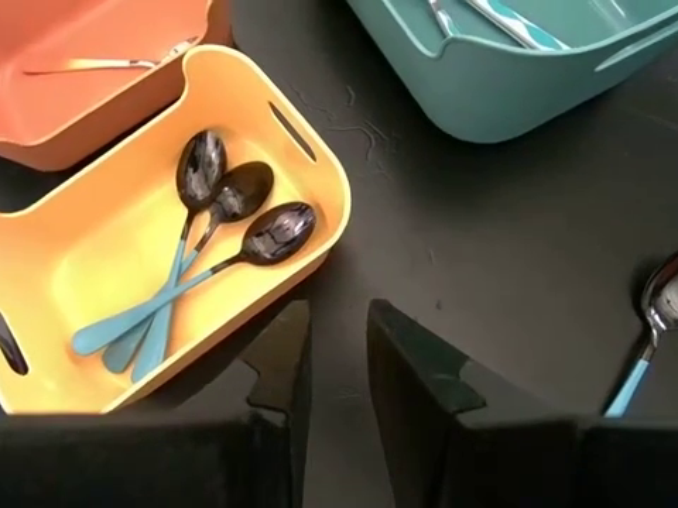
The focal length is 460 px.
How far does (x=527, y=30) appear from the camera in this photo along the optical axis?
12.94 inches

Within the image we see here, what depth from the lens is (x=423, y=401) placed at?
0.245 feet

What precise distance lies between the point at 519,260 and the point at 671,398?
0.363 feet

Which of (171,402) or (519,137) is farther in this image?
(519,137)

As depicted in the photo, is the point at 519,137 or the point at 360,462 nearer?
the point at 360,462

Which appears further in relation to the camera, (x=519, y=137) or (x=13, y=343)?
(x=519, y=137)

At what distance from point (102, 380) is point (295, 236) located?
15.3 cm

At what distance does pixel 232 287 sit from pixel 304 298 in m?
0.048

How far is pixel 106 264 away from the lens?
30.1 cm

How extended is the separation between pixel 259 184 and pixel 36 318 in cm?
16.4

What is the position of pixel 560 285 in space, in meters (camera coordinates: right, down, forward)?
(0.135, 0.020, 0.296)

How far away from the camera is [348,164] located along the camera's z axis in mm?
320

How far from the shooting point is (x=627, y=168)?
0.315 metres

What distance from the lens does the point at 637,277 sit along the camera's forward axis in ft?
0.973

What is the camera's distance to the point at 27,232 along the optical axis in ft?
0.875

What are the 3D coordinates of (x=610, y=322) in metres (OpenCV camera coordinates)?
(0.161, 0.041, 0.290)

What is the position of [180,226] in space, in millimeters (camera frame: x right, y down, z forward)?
(-110, -19, 306)

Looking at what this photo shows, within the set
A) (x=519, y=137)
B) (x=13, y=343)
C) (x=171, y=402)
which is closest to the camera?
(x=13, y=343)

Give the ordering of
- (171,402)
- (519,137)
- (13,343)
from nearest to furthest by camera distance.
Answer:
(13,343) < (171,402) < (519,137)

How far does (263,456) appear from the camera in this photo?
42 mm

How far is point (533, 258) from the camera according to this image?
0.987ft

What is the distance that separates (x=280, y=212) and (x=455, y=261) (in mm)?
116

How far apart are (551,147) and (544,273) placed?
8.7 centimetres
